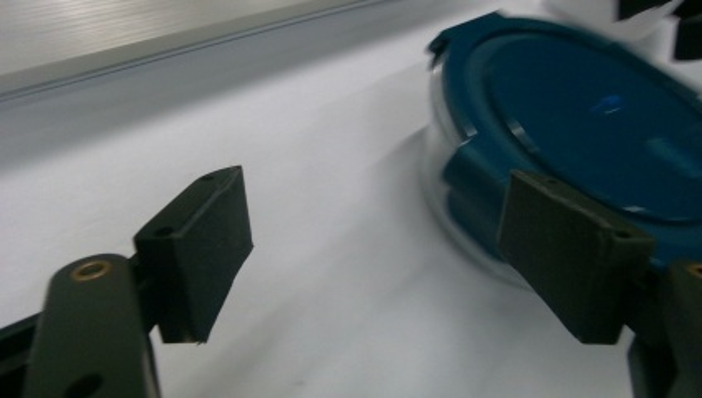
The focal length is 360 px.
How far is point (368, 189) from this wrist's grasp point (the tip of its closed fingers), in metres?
0.087

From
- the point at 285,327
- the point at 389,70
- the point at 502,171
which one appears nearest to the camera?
the point at 502,171

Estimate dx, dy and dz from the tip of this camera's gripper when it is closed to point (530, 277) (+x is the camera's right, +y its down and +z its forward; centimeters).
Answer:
(4.2, 2.5, -1.5)

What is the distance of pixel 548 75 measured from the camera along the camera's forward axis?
0.167 meters

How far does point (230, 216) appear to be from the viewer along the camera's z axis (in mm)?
95

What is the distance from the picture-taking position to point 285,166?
0.191 meters

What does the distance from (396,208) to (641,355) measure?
0.425 feet

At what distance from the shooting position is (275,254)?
0.162 m

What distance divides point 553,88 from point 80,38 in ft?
0.793

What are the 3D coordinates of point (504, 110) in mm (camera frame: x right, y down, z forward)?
(63, -36, 147)

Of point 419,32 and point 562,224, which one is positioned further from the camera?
point 419,32

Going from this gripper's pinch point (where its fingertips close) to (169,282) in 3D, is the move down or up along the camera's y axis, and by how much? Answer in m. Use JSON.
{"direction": "down", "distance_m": 0.022}

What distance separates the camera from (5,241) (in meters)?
0.141

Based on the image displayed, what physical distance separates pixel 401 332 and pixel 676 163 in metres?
0.137

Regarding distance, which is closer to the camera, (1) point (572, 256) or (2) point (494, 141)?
(1) point (572, 256)

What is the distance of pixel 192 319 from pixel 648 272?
0.310 ft

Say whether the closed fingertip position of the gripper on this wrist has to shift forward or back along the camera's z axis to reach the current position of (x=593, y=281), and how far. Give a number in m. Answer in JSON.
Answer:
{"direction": "back", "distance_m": 0.033}

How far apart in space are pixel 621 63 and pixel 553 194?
15.0cm

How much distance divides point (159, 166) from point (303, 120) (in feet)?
0.268

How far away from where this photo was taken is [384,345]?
150 mm

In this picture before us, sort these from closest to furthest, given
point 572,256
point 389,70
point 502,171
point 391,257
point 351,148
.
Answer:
point 572,256
point 502,171
point 391,257
point 351,148
point 389,70

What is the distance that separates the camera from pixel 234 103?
0.208 meters

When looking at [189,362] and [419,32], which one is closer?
[189,362]

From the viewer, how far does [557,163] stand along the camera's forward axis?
128 millimetres

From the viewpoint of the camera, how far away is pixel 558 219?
84 mm

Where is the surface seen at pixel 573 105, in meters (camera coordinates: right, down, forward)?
(0.099, -0.042, 0.159)

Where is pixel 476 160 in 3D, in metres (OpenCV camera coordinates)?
(0.043, -0.013, 0.123)
